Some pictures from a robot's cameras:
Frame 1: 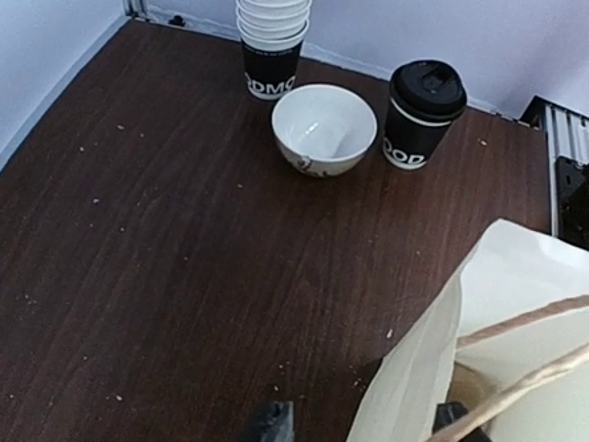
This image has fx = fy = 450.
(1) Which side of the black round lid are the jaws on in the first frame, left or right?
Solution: Left.
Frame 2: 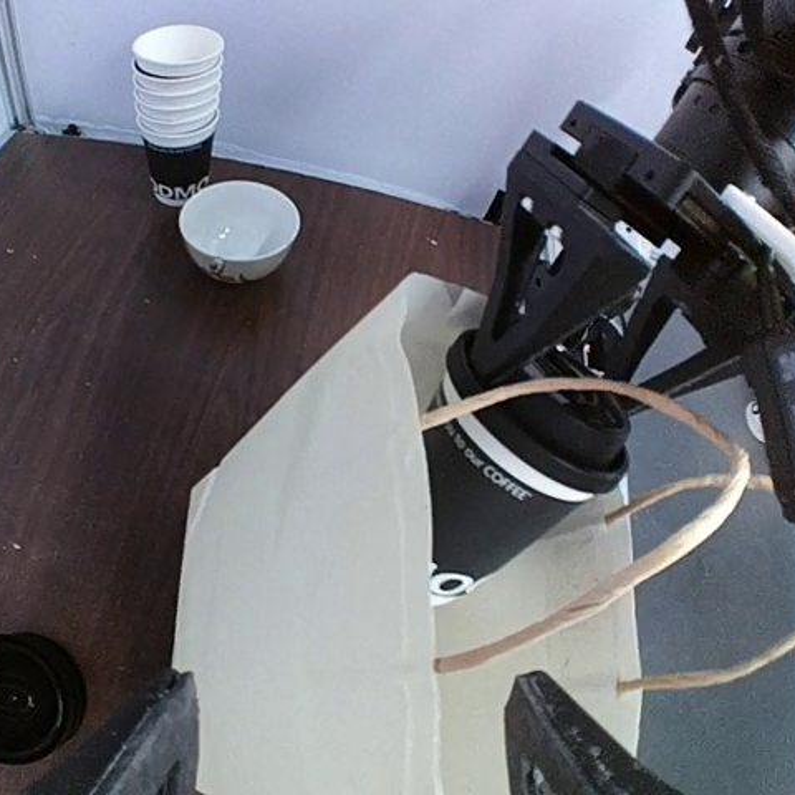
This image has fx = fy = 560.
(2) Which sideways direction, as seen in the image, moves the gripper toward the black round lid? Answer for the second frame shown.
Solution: Left.
